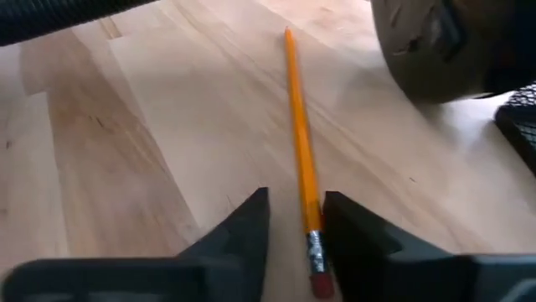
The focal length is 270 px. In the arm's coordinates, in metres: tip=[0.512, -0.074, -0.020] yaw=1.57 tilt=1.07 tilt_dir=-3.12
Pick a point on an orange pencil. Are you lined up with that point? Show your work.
Orange pencil: pixel (299, 126)
Where the gripper would land if it went straight down: (299, 197)
Gap right in the picture ≈ 0.001 m
Gap up in the picture ≈ 0.017 m
Picture right, in the arm's axes = (cos(yaw), sin(yaw)) = (cos(1.57), sin(1.57)) = (0.001, 1.000)
Picture up, in the arm's axes = (-sin(yaw), cos(yaw)) = (-1.000, 0.001)
Move = gap right · picture right + gap up · picture up = 0.001 · (0.001, 1.000) + 0.017 · (-1.000, 0.001) = (-0.017, 0.001) m
Goal = tip + move = (0.512, -0.074) + (-0.017, 0.001) = (0.495, -0.073) m
Length of the move = √((-0.017)² + 0.001²) = 0.017 m
Lined up (within 0.02 m)? 0.017 < 0.02, so yes
